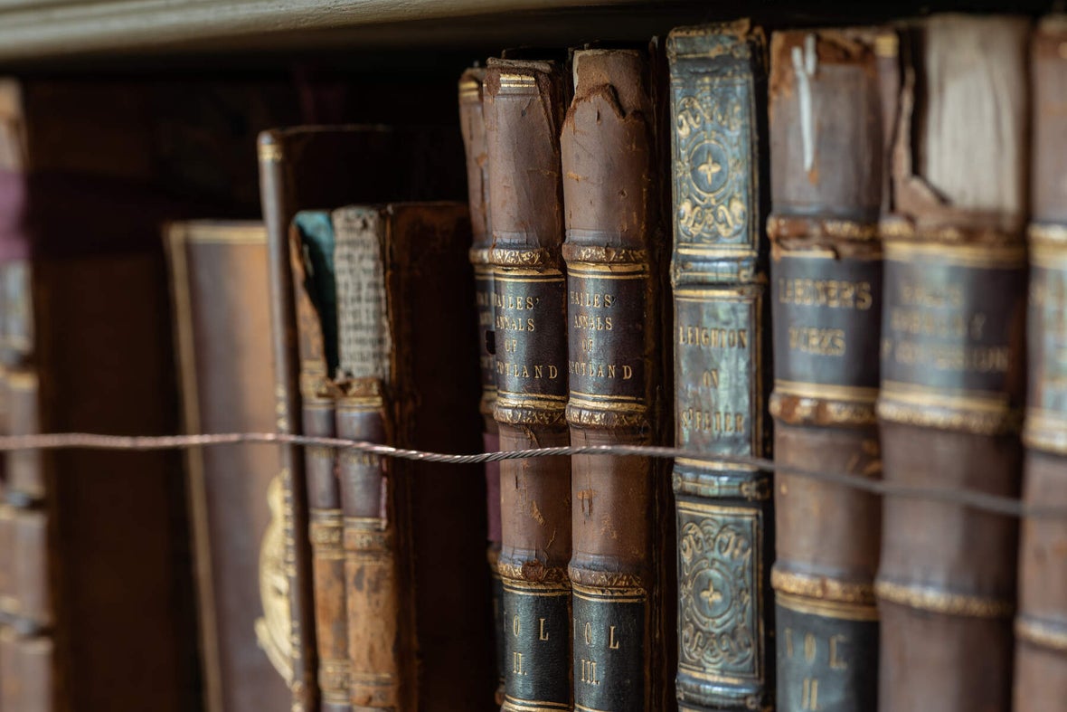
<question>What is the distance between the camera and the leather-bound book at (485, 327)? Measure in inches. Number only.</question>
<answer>19.8</answer>
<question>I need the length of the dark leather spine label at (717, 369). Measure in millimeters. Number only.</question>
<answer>39</answer>
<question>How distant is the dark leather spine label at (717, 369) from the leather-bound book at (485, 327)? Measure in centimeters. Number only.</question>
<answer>9.2</answer>
